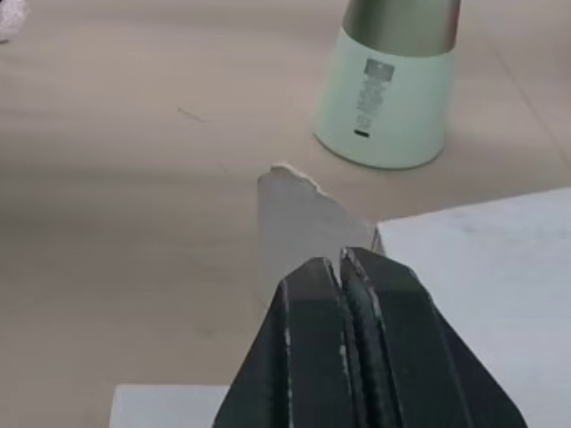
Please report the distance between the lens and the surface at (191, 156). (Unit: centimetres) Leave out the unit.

37.8

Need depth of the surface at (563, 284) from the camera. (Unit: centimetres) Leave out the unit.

17.5

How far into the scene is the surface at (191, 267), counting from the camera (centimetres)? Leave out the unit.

30.7

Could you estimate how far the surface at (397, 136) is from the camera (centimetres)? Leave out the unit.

36.9

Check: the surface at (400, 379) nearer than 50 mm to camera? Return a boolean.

false

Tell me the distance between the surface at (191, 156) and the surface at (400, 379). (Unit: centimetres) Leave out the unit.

32.3

